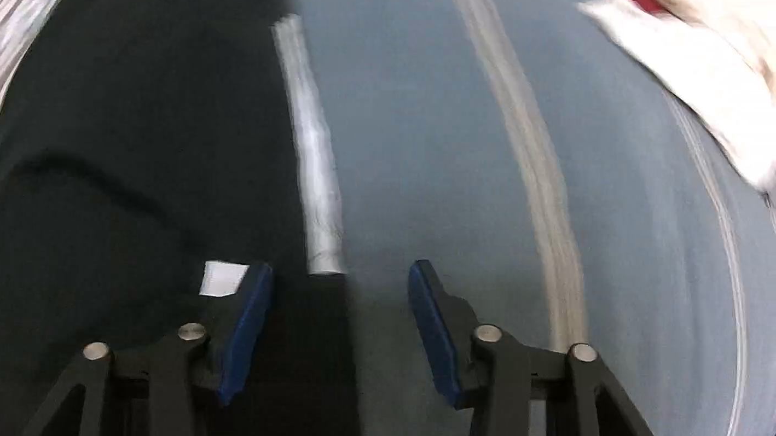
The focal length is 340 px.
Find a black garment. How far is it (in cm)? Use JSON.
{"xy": [146, 74], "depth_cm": 15.7}
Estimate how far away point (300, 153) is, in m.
0.137
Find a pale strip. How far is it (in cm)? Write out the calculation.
Position in the image: (314, 151)
Endpoints: (293, 147), (331, 141)
Size in the image = √((331 − 293)² + (147 − 141)²) = 38 px
True size ≈ 1.6 cm
Distance from the camera = focal length × true size / size in the image = 340 × 1.6 / 38 = 14.3 cm
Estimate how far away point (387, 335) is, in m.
0.108
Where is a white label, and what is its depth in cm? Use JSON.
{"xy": [224, 278], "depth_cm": 11.7}
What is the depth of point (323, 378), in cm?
10.3
